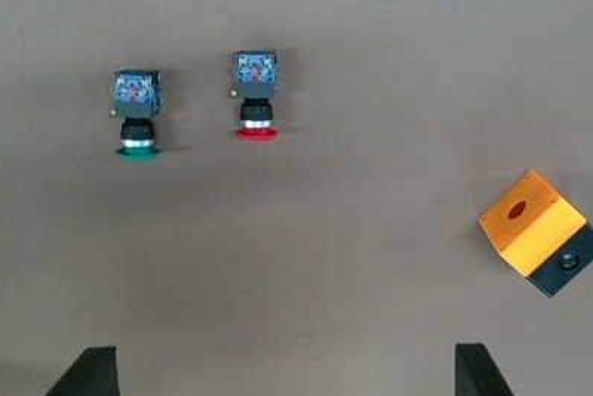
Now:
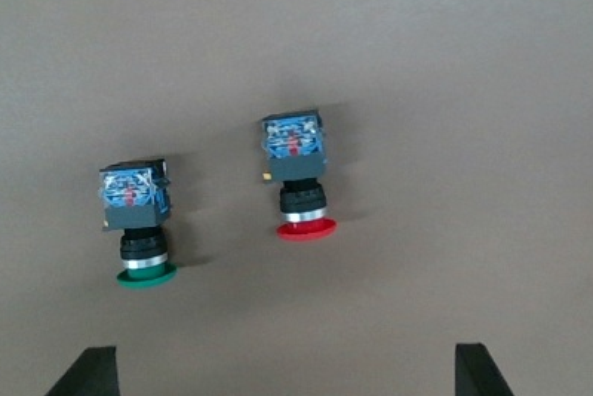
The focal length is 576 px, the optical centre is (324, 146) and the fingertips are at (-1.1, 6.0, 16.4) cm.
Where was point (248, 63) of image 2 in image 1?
[230, 10]
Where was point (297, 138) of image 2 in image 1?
[258, 69]
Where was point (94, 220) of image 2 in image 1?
[104, 108]
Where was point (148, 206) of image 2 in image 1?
[146, 104]
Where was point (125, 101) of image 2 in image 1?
[136, 25]
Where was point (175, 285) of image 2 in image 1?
[157, 163]
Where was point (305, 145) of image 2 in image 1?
[263, 75]
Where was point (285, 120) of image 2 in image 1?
[251, 55]
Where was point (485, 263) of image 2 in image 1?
[377, 175]
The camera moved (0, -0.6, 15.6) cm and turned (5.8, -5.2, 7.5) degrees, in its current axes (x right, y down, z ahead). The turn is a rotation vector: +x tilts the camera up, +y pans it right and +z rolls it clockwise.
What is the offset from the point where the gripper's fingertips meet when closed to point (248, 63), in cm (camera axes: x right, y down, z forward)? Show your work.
Match in image 1: (230, 10)
Lens distortion: small
With the camera's turn undone = (230, 10) rotated by (-5.8, 5.2, -7.5) degrees = (271, 81)
Disparity in x = 271 - 248 = 23 px
Pixels from centre = 271 - 324 = -53 px
Depth = (focal length * move right - pixels from centre * move ahead) / disparity = (576 * 0 - (-53) * 15.6) / 23 = (0 - (-826.8)) / 23 = 826.8 / 23 = 35.9 cm
Right of the camera = (x - centre x) * depth / focal length = (248 - 324) * 35.9 / 576 = -4.7 cm
Down from the camera = (y - centre y) * depth / focal length = (63 - 146) * 35.9 / 576 = -5.2 cm
From the fingertips = (right, down, depth) - fingertips = (-4.7, -5.2, 35.9) - (-1.1, 6.0, 16.4) = (-3.6, -11.2, 19.5) cm
Between the fingers? no
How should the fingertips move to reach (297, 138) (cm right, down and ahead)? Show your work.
Match in image 1: (258, 69)
Lens distortion: small
With the camera's turn undone = (258, 69) rotated by (-5.8, 5.2, -7.5) degrees = (305, 134)
Disparity in x = 305 - 297 = 8 px, too small to triangulate
Depth ~ 34.4 cm
Right of the camera = (x - centre x) * depth / focal length = (297 - 324) * 34.4 / 576 = -1.6 cm
Down from the camera = (y - centre y) * depth / focal length = (138 - 146) * 34.4 / 576 = -0.5 cm
From the fingertips = (right, down, depth) - fingertips = (-1.6, -0.5, 34.4) - (-1.1, 6.0, 16.4) = (-0.5, -6.5, 18.0) cm
Between the fingers? no
